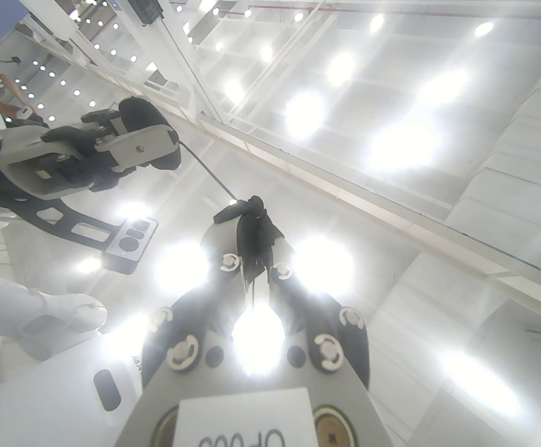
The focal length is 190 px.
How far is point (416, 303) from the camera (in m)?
3.361
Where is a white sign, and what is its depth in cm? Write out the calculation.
Position in the image: (279, 418)
Opposite edges: (178, 417), (312, 417)
Size in the image = 312 − 178 = 134 px
Actual size ≈ 3.5 cm
Distance = focal length × actual size / size in the image = 190 × 3.5 / 134 = 5.0 cm
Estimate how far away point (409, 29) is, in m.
3.834
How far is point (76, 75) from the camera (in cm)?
584.4
